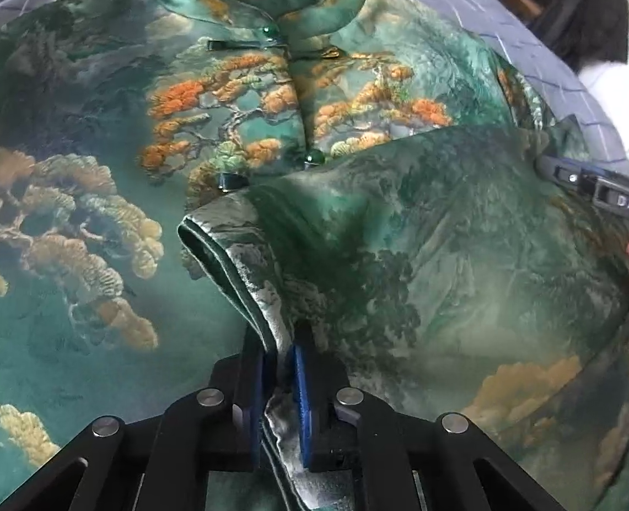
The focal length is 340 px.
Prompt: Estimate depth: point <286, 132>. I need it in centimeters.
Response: I'd estimate 14.4 cm.

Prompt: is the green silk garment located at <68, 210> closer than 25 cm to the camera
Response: Yes.

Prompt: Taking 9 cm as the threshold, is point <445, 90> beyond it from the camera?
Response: Yes.

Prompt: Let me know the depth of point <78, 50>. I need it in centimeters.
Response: It's roughly 12.3 cm from the lens.

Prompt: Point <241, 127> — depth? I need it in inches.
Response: About 5.5 in from the camera.

